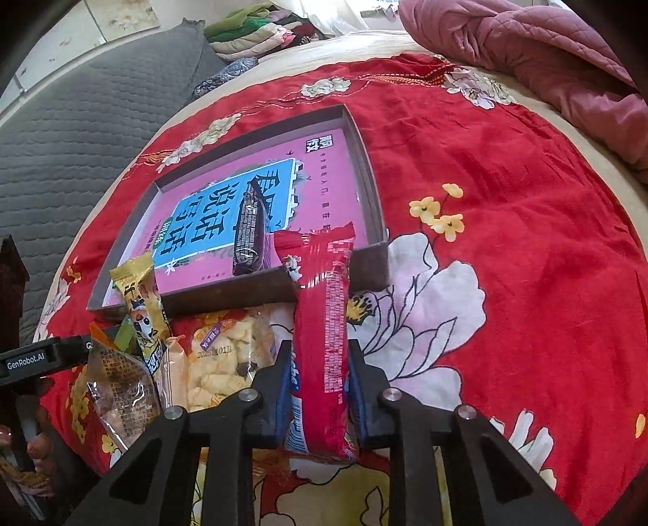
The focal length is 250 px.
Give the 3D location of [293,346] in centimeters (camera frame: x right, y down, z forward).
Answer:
(-1.1, 2.5, 9.7)

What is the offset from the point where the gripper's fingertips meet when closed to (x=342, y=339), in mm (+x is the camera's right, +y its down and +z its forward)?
(7, -14, -33)

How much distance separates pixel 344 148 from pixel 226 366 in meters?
0.222

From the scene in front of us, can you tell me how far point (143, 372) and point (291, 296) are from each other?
0.105 m

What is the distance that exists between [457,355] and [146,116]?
3.978 feet

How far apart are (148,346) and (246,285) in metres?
0.079

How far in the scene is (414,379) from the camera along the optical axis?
0.343 feet

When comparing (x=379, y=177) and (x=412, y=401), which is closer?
(x=412, y=401)

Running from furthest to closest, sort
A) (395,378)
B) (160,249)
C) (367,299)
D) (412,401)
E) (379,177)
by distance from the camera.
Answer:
(160,249) → (379,177) → (367,299) → (395,378) → (412,401)

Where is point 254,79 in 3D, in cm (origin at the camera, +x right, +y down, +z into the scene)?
(-23.1, -71.4, 62.9)

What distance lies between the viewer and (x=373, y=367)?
95 mm

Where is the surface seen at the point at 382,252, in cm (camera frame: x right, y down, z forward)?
(3.0, -1.5, 11.9)

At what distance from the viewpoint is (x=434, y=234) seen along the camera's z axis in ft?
0.484

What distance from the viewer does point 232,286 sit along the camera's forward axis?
0.137 metres

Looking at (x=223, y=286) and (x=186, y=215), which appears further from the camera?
(x=186, y=215)

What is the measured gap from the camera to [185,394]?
11.0 centimetres

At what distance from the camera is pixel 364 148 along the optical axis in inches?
6.49

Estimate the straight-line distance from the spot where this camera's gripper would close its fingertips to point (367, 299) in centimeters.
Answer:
3.8

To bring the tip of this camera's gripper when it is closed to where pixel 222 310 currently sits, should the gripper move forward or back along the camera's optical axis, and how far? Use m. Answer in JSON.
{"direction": "forward", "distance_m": 0.031}

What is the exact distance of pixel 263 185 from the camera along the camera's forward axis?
0.230 m

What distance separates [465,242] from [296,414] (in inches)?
5.33

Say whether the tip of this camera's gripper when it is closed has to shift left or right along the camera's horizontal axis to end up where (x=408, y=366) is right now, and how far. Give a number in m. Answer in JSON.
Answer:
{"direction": "right", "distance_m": 0.041}

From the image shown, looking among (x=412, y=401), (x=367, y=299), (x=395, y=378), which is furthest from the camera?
(x=367, y=299)

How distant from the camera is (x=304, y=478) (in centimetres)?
9.3

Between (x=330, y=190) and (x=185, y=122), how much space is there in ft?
2.022

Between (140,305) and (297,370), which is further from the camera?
(140,305)

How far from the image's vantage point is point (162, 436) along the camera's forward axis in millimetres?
52
